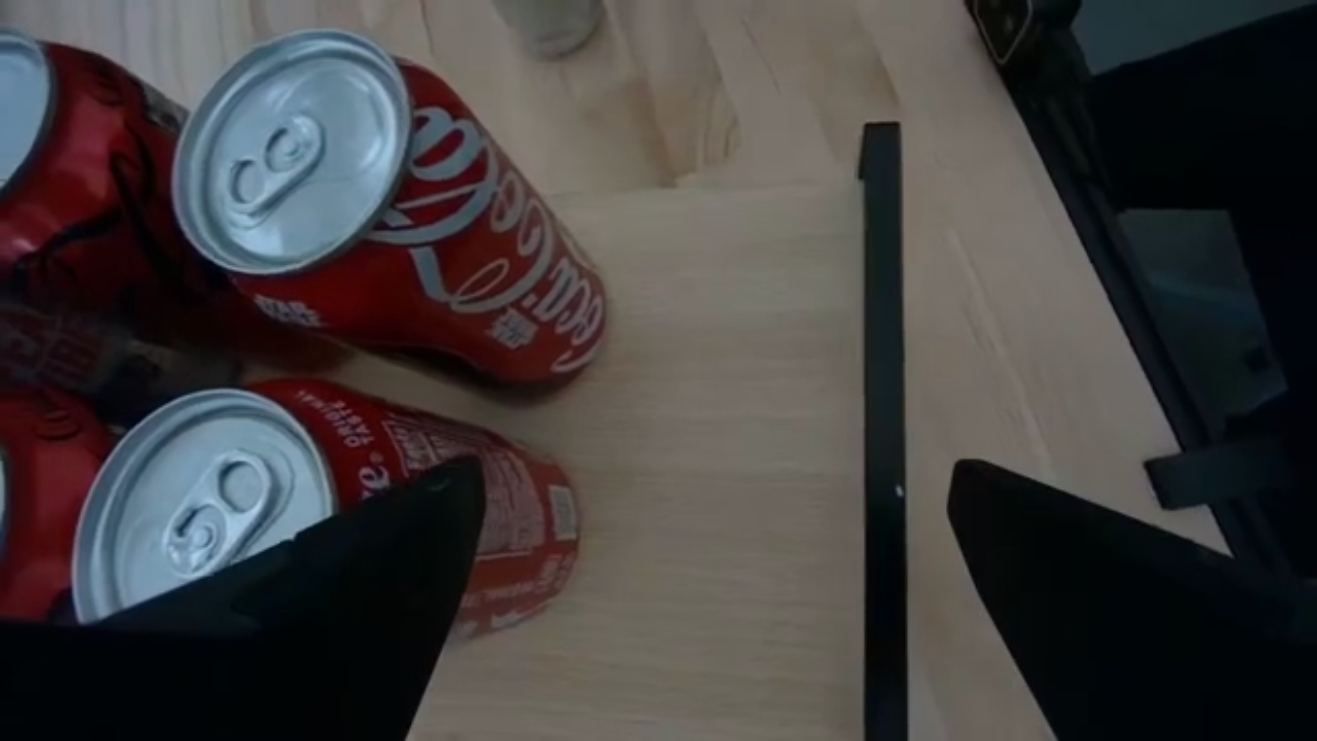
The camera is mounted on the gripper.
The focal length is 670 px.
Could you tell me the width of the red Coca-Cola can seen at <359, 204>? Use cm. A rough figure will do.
~6 centimetres
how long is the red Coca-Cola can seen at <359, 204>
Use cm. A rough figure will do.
~11 centimetres
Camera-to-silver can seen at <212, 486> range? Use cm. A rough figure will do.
~12 centimetres
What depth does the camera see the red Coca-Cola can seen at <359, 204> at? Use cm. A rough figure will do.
~12 centimetres
